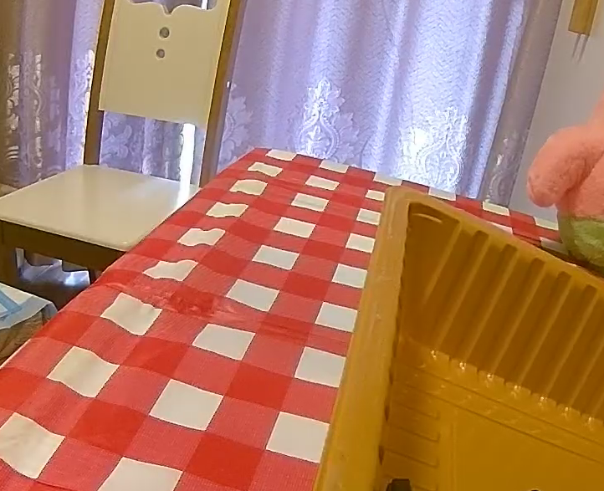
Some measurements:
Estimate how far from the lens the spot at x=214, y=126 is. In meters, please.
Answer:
1.47m
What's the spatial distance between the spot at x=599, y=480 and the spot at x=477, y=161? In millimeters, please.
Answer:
1238mm
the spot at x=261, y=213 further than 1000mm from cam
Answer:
no
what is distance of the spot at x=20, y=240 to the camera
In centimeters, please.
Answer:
127cm
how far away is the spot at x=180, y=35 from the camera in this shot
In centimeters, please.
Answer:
141cm
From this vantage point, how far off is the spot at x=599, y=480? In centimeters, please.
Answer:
26cm
